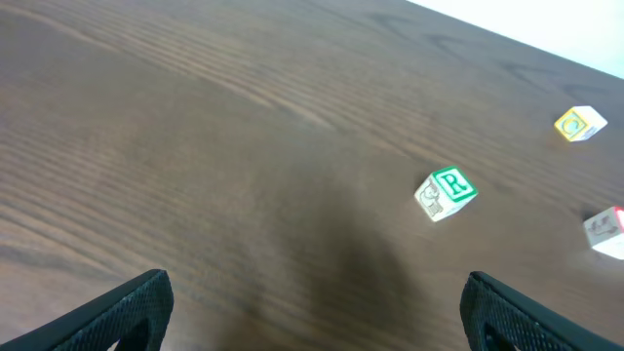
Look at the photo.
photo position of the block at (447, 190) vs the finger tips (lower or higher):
higher
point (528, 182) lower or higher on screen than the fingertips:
higher
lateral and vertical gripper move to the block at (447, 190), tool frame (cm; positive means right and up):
[10.3, -4.6]
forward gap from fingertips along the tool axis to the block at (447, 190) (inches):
5.7
